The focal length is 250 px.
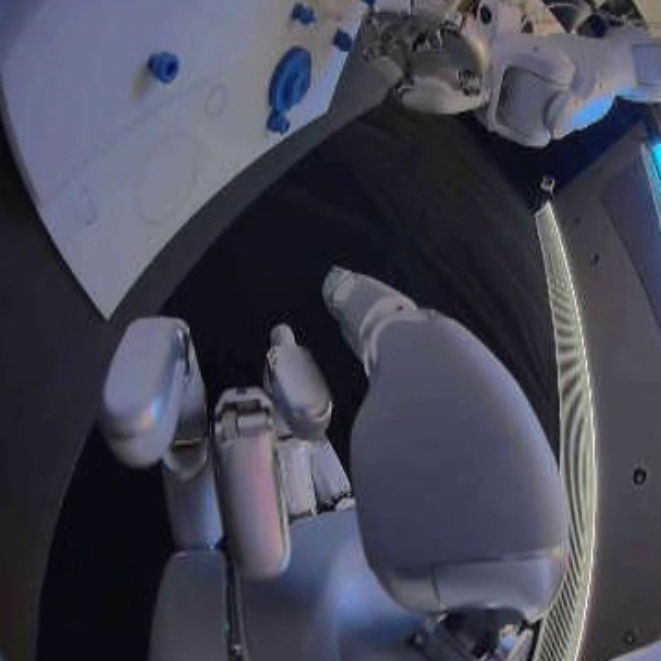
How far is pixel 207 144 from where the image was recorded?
0.605 feet

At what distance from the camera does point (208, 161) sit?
201 mm

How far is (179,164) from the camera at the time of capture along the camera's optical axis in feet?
0.552

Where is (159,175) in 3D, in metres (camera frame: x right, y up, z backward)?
(-0.130, 0.095, -0.154)

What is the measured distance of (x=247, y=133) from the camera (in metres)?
0.227

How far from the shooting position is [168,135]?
138 mm

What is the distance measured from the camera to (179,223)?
8.28 inches

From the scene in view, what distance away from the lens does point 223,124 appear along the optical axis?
0.186 m

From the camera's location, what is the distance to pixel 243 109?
7.78 inches

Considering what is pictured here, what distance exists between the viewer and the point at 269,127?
0.246 metres

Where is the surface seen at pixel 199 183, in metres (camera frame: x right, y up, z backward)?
(-0.124, 0.112, -0.207)
